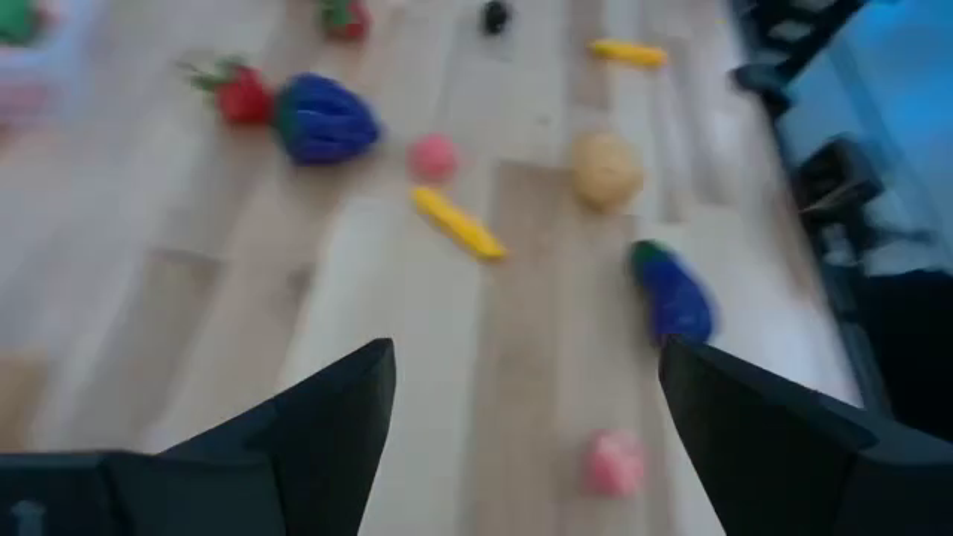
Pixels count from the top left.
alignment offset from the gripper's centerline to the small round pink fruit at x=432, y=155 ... left: 4.1 centimetres; up: 2.2 centimetres
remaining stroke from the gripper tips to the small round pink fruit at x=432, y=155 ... 20.3 centimetres
